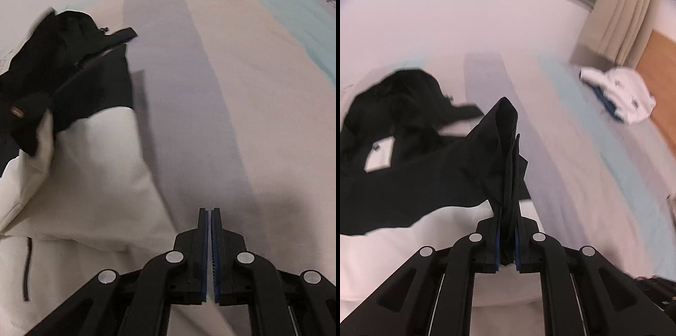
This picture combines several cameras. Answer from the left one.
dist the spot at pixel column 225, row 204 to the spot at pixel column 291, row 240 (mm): 64
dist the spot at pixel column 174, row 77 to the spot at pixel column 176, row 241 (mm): 218
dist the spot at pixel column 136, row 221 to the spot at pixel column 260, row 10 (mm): 390
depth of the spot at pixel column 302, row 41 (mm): 226
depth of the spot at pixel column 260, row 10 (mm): 279
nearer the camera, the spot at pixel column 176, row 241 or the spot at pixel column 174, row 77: spot at pixel column 176, row 241
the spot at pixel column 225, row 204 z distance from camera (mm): 173
